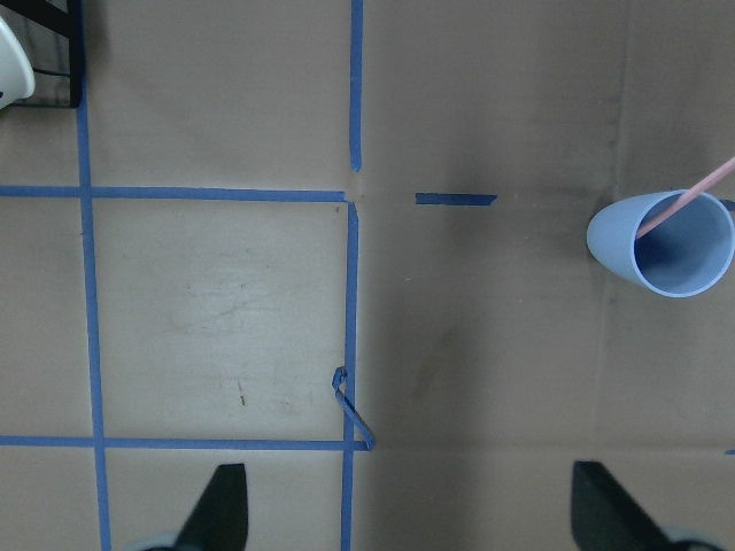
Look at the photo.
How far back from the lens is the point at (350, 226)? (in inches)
Approximately 18.9 inches.
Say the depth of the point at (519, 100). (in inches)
The depth is 18.3 inches.
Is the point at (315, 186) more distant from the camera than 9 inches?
yes
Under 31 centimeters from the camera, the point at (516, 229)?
no
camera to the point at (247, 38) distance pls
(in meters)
Roughly 0.454 meters from the viewpoint.
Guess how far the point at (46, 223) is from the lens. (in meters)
Somewhere near 0.475 meters.
